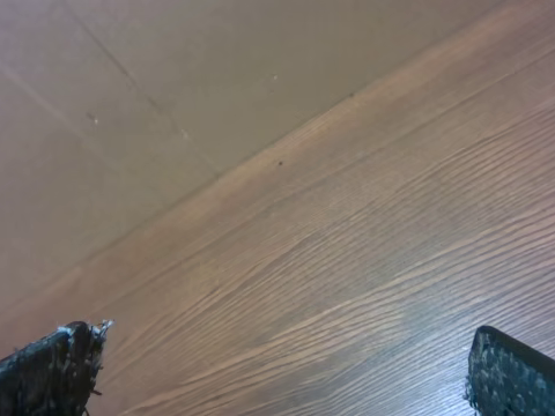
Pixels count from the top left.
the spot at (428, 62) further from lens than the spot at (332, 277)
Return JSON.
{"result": true}
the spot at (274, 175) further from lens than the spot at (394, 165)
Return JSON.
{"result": true}
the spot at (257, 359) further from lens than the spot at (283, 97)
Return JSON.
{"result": false}
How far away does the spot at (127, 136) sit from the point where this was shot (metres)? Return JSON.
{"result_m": 0.674}
